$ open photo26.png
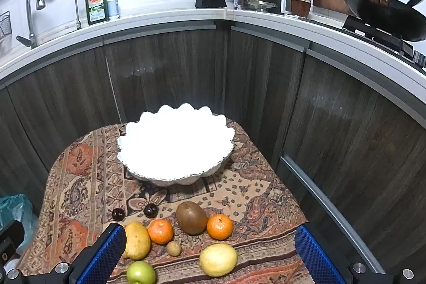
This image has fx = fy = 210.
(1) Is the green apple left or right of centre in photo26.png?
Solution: left
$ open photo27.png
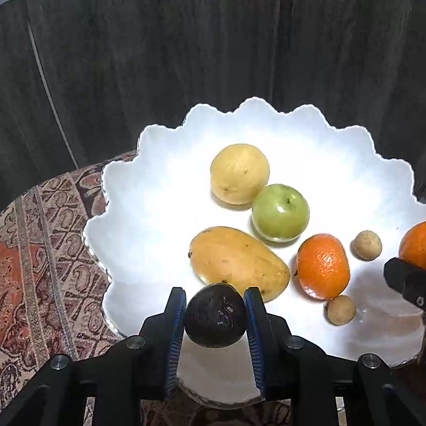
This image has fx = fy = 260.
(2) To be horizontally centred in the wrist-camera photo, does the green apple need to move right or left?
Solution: left
